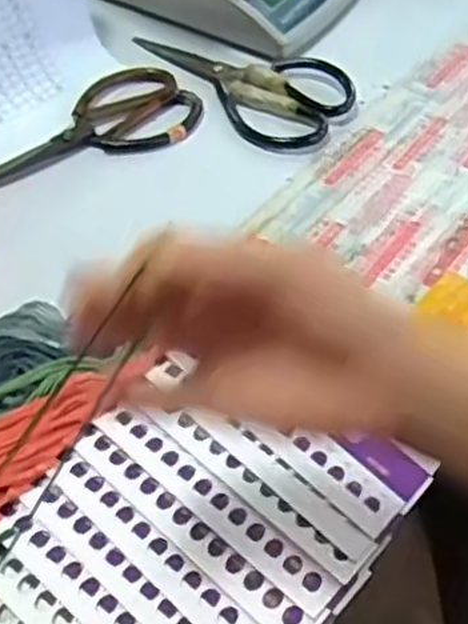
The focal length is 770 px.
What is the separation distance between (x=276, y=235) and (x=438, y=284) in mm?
126

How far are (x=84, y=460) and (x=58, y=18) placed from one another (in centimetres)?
41.1

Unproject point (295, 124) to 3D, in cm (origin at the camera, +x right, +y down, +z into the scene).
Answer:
(5.2, -15.8, 64.2)

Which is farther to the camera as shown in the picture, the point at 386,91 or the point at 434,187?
the point at 386,91

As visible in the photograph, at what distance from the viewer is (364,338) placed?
300mm

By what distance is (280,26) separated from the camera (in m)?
0.698

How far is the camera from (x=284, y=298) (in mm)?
298

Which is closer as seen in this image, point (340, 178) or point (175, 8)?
point (340, 178)

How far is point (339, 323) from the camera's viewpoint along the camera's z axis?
0.985 feet

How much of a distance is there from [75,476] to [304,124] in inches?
13.71

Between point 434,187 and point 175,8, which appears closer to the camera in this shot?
point 434,187

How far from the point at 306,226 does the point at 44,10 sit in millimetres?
305

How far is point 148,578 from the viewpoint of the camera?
0.420 metres

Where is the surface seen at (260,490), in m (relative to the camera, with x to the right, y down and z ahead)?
(0.016, 0.101, 0.447)

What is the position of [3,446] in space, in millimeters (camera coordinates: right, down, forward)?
(-132, 76, 454)

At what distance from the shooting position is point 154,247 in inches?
11.69

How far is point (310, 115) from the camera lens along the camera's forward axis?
25.49 inches

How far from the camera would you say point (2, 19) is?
64.3 cm

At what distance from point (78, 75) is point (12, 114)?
7.4 cm

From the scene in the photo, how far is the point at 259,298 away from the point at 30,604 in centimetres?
22.6

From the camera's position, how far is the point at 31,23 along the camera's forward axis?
658 mm
